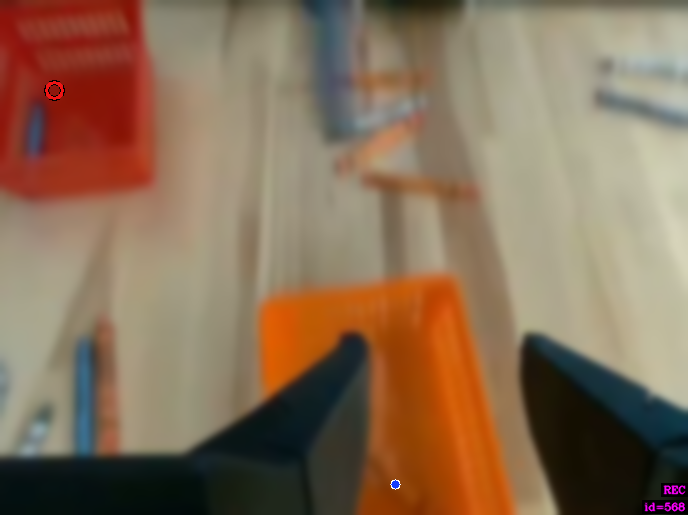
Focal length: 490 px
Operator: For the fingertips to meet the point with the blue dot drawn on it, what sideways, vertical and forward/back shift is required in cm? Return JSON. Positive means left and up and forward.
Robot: {"left_cm": 1.8, "up_cm": -16.1, "forward_cm": 12.6}
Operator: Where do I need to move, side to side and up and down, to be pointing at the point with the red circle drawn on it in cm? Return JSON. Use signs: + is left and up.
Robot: {"left_cm": 29.9, "up_cm": 5.5}
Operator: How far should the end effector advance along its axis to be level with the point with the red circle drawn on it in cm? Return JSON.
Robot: {"estimate_cm": 32.2}
